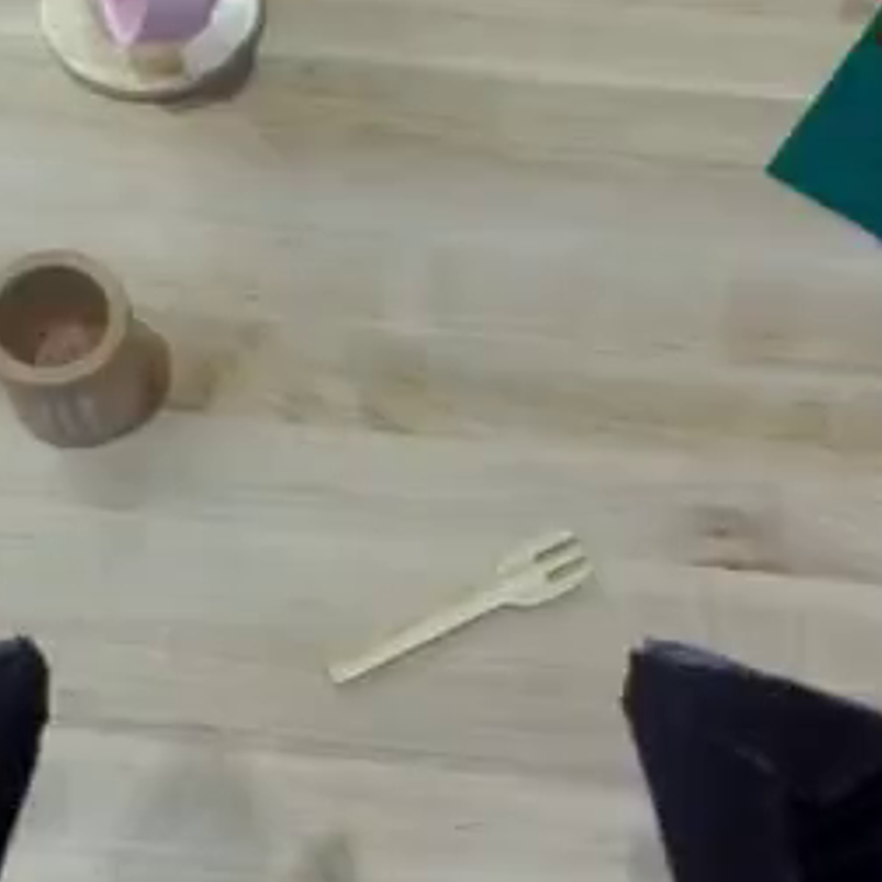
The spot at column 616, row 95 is 0.000 m above the table.
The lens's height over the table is 0.480 m.
